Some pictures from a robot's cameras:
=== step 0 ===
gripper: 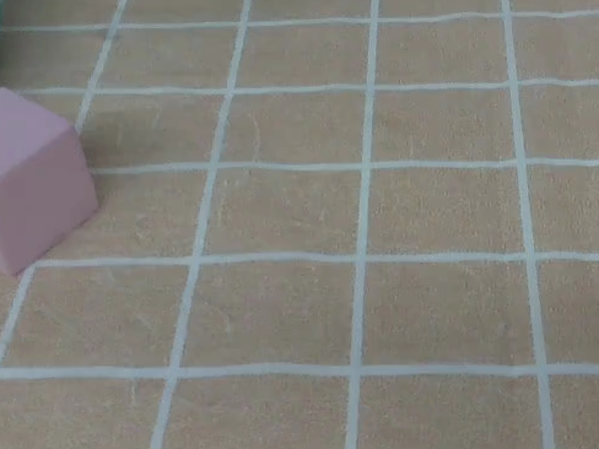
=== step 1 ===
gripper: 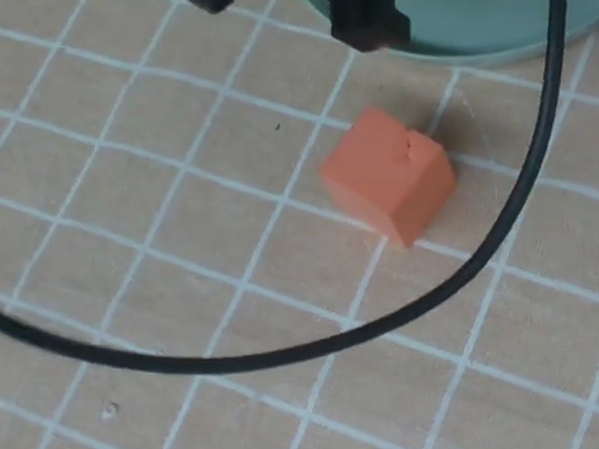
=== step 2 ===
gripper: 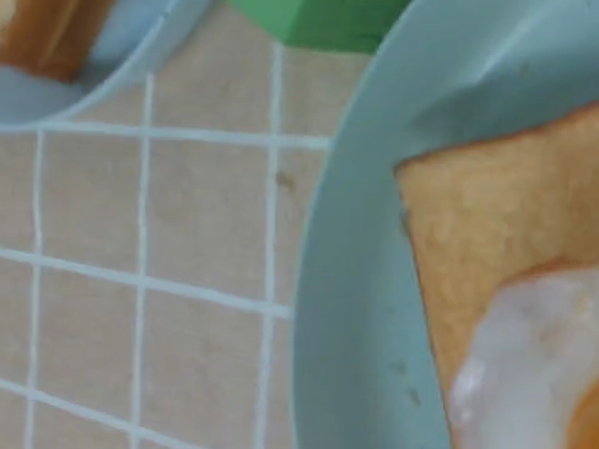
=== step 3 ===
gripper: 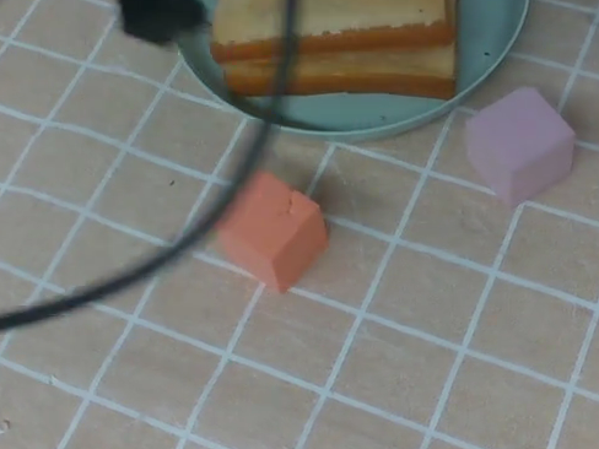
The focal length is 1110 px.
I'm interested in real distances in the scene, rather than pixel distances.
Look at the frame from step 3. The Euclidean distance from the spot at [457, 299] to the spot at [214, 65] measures 18.1 centimetres.
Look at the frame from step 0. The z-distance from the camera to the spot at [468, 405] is 27.9 centimetres.
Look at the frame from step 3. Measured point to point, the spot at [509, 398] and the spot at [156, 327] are 16.2 centimetres apart.
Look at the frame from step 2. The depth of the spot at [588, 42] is 20.0 centimetres.
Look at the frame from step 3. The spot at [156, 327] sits 51.1 centimetres from the camera.
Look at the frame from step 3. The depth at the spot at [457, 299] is 49.7 centimetres.
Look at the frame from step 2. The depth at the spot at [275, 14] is 21.3 centimetres.
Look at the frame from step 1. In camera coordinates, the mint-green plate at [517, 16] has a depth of 46.6 centimetres.
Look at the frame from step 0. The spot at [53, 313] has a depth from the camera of 31.5 centimetres.
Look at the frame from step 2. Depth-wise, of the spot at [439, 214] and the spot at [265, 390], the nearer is the spot at [439, 214].
